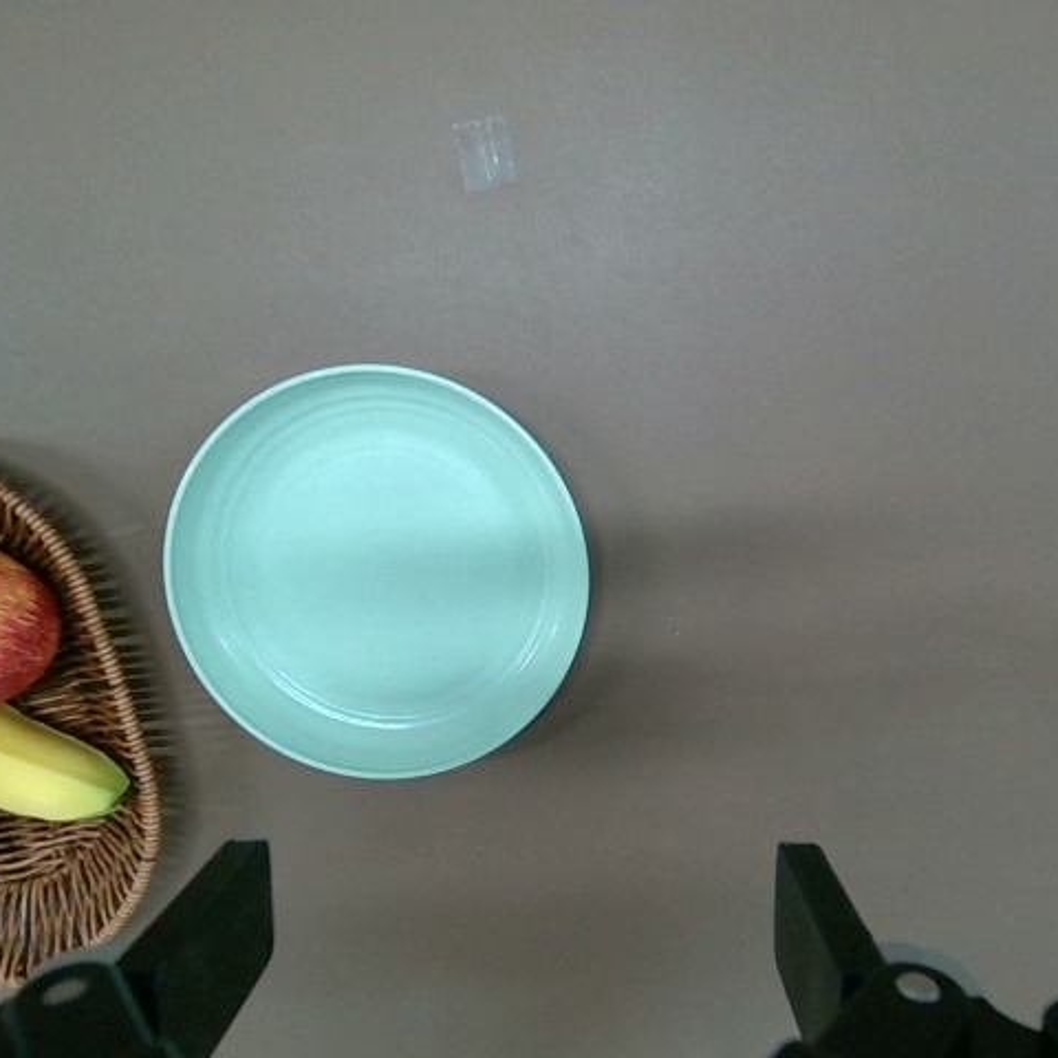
Would tapping the basket at [56, 887] from the right move it closer to the middle of the image?
=> no
Starting from the middle of the photo, should the arm slide left or right to avoid the basket at [56, 887]?
=> right
